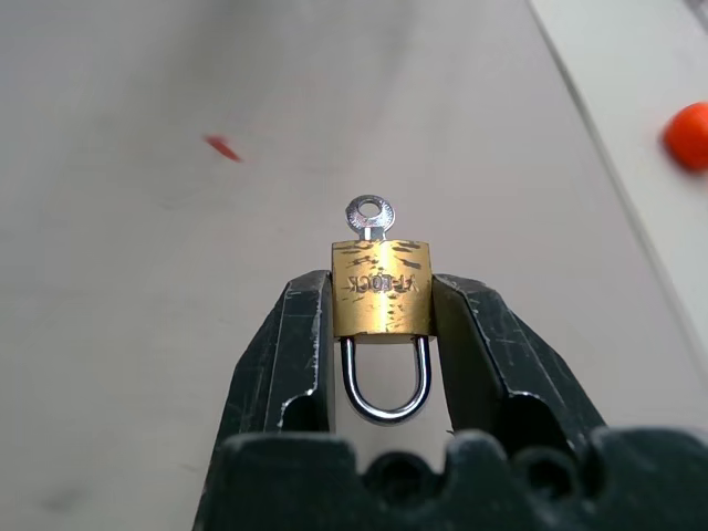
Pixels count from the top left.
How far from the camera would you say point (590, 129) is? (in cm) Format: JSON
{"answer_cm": 24}
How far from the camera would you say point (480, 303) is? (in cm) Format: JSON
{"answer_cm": 8}
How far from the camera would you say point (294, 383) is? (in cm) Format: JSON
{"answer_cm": 6}
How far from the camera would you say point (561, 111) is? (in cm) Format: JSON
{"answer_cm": 24}
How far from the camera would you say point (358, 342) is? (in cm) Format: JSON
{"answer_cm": 10}
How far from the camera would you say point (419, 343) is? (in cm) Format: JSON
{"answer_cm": 10}
